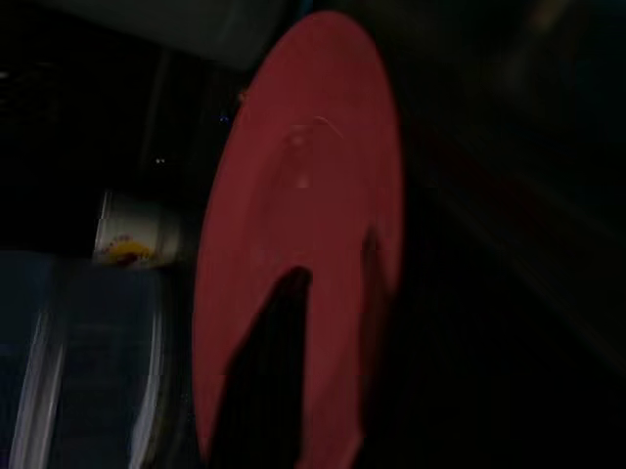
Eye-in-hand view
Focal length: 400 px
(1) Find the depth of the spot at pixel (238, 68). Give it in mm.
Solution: 316 mm
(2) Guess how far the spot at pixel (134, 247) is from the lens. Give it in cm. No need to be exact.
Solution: 43 cm
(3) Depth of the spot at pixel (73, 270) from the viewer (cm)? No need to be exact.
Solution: 43 cm
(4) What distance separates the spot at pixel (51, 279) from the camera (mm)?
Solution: 422 mm
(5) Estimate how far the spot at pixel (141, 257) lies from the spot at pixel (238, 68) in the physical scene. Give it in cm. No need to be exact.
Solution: 24 cm
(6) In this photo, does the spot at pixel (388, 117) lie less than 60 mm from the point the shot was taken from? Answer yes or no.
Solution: no
